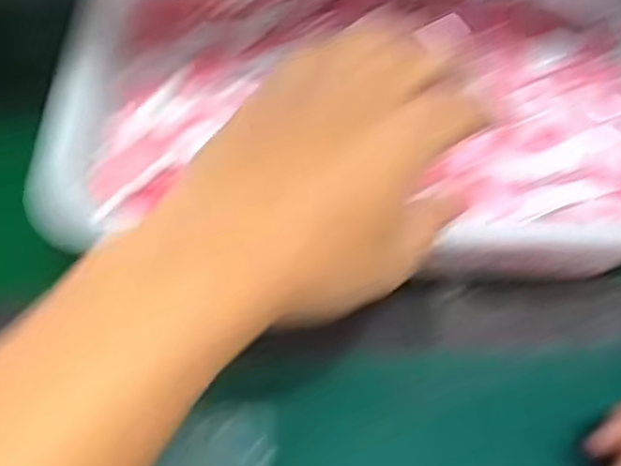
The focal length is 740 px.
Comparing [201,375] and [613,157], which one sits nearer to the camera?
[201,375]

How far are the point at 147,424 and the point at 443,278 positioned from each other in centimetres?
26.2

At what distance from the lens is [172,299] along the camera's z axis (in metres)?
0.217

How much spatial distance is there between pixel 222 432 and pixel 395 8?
11.43 inches

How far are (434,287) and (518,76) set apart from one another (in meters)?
0.138

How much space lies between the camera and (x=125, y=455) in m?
0.200

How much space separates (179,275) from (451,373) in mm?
264

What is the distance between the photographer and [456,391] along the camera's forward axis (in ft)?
1.454

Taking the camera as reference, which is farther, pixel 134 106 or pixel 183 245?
pixel 134 106

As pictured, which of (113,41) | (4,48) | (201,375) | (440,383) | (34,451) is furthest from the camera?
(4,48)

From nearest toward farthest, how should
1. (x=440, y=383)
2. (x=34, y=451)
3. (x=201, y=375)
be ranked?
(x=34, y=451) < (x=201, y=375) < (x=440, y=383)

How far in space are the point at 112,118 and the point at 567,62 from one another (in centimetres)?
28.1

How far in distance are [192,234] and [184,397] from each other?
0.048m

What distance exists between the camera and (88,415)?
0.643 feet

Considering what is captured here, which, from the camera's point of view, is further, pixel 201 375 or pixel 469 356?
pixel 469 356

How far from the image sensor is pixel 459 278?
0.436 m

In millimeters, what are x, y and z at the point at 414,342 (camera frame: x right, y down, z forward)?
(61, 65, 441)

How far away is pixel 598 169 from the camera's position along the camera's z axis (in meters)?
0.456

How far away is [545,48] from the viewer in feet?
1.514

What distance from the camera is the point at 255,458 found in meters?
0.371

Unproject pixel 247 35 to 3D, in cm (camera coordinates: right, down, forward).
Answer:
(-4.3, -13.4, 49.7)

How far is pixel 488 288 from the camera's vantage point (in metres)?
0.439

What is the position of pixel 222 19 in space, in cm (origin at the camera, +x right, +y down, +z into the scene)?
(-6.2, -15.1, 52.1)
